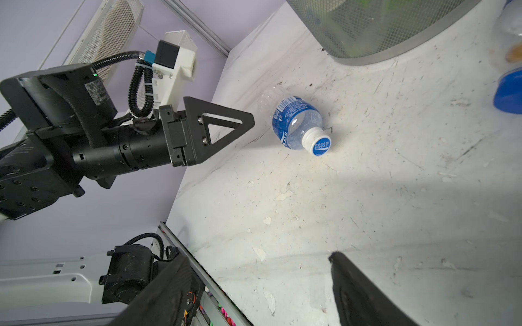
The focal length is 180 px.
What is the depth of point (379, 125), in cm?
21.8
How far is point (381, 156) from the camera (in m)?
0.206
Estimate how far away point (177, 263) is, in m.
0.086
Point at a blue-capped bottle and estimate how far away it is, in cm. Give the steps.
Location: (294, 118)
Edges: (276, 134), (315, 107)
Size in pixels = sqrt((315 - 276)**2 + (134 - 107)**2) = 47 px
Real size ~ 6.2 cm
Distance from the camera = focal length * real size / size in pixels = 180 * 6.2 / 47 = 23.7 cm
